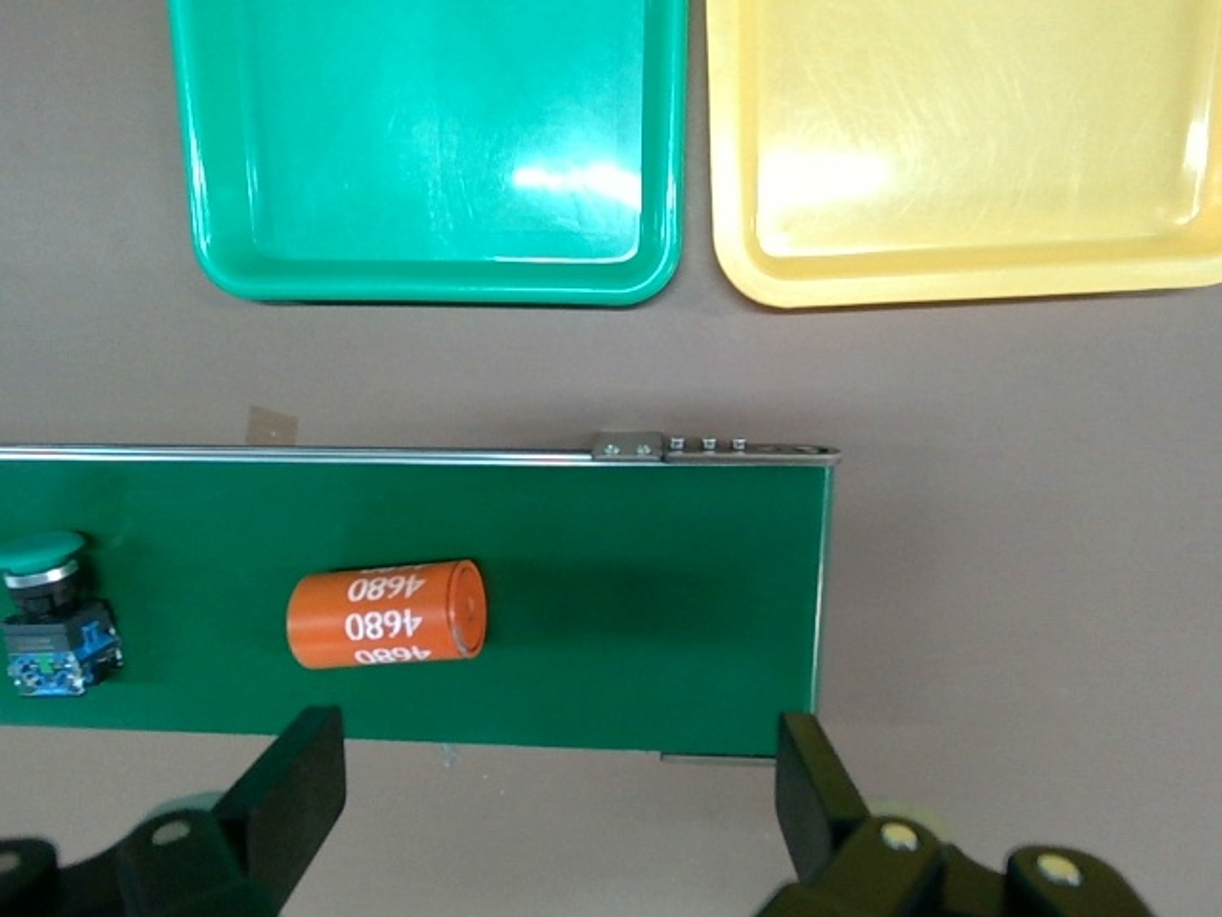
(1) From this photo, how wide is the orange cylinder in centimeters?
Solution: roughly 4.3 cm
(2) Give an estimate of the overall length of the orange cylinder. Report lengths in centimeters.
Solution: roughly 9.1 cm
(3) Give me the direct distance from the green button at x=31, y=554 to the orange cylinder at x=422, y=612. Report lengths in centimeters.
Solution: roughly 20.1 cm
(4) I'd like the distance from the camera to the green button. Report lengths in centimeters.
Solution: roughly 35.5 cm
